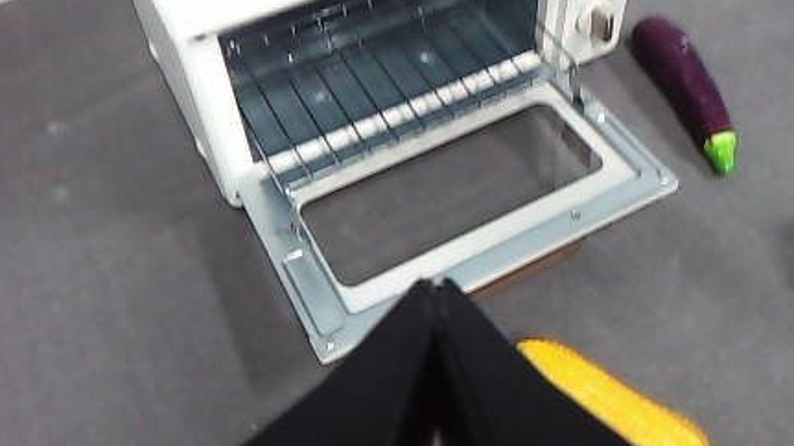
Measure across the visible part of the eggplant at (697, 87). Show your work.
Physical size ~ 4.0 cm
Endpoints: (672, 106), (712, 77)
Size in pixels = sqrt((712 - 672)**2 + (106 - 77)**2) = 49 px
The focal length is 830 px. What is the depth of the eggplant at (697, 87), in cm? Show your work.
Distance from the camera = focal length * physical size / size in pixels = 830 * 4.0 / 49 = 67.8 cm
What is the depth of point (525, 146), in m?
0.697
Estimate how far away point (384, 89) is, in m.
0.702
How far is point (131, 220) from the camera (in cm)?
65.7
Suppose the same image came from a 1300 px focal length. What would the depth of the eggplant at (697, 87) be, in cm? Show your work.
Distance from the camera = focal length * physical size / size in pixels = 1300 * 4.0 / 49 = 106.1 cm
